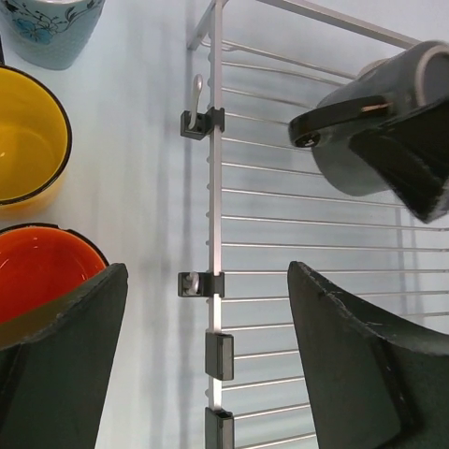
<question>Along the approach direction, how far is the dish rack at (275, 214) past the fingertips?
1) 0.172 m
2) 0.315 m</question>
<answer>1</answer>
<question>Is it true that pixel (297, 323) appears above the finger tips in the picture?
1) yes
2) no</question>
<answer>2</answer>
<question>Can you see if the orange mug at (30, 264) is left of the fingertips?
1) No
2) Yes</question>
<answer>2</answer>
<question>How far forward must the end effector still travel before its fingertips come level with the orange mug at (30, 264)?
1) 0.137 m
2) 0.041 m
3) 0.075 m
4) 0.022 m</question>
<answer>3</answer>
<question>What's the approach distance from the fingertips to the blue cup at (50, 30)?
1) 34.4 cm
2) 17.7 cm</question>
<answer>2</answer>
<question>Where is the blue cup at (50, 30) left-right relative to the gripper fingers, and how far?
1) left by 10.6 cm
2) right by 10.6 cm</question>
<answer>1</answer>
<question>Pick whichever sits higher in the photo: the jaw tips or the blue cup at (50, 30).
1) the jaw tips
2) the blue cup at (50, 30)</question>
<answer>2</answer>
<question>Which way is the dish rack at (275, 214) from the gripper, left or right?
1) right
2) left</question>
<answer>1</answer>
